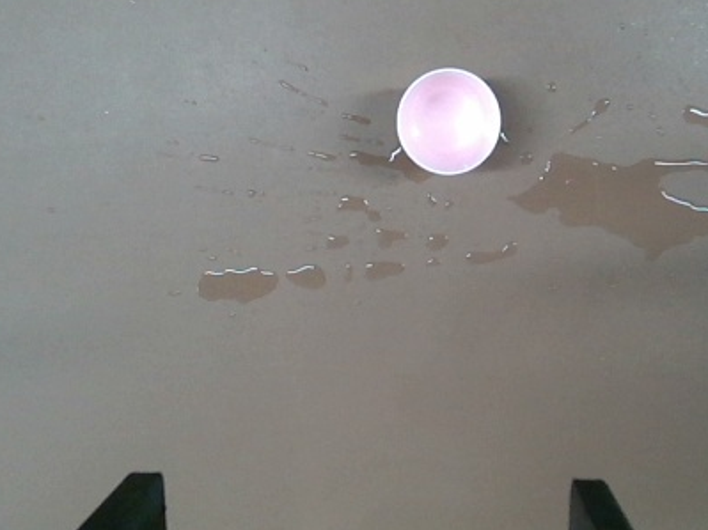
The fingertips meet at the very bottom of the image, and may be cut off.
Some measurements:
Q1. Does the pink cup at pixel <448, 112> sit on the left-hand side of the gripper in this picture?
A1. no

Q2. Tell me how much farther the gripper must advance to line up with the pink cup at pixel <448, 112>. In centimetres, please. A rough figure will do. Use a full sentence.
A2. Along the gripper's pointing direction, the pink cup at pixel <448, 112> lies ahead of the fingertips by 38 centimetres.

